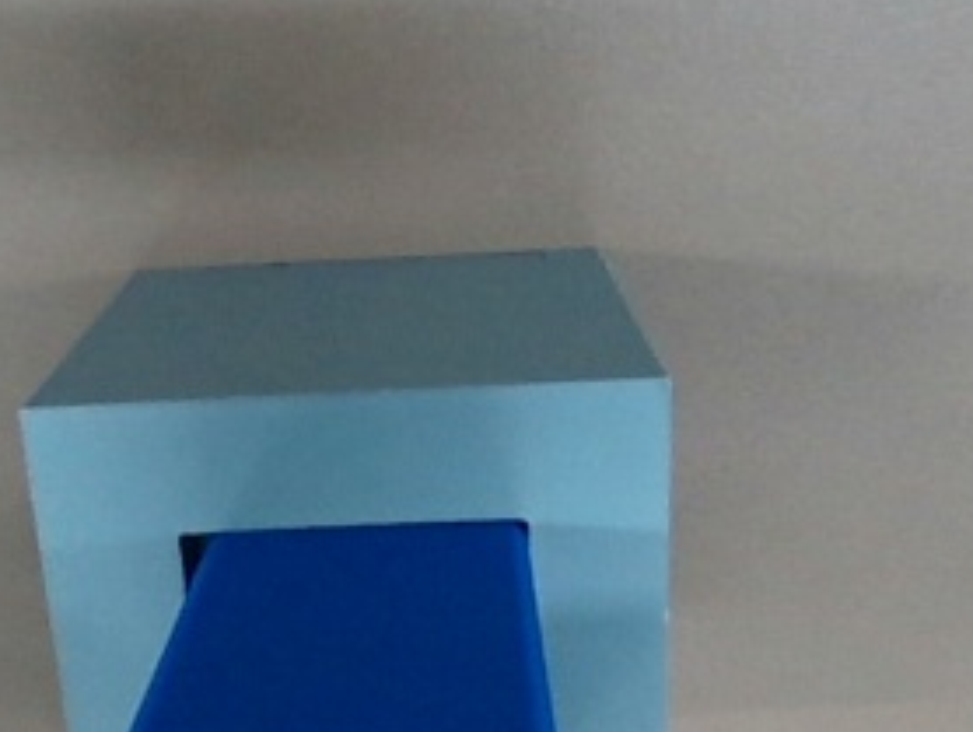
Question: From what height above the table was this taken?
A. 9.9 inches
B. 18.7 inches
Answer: A

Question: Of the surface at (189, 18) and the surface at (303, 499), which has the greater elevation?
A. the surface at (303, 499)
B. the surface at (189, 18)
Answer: A

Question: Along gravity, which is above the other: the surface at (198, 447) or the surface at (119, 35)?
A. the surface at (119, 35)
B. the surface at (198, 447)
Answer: B

